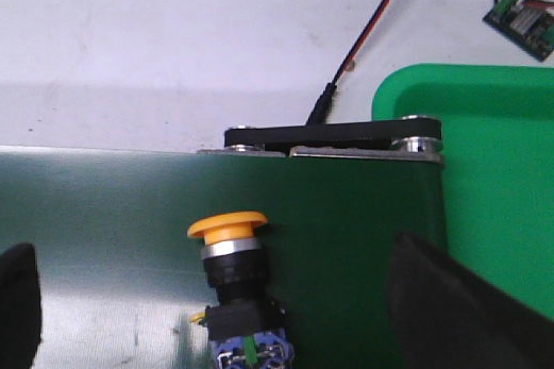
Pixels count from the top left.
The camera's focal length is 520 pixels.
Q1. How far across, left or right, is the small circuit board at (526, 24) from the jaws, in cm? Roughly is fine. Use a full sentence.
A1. The left/right displacement of the small circuit board at (526, 24) relative to the tool tip is 21 cm to the right.

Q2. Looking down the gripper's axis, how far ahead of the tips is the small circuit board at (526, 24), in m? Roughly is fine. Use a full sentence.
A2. The approach depth from the fingertips to the small circuit board at (526, 24) is about 0.27 m.

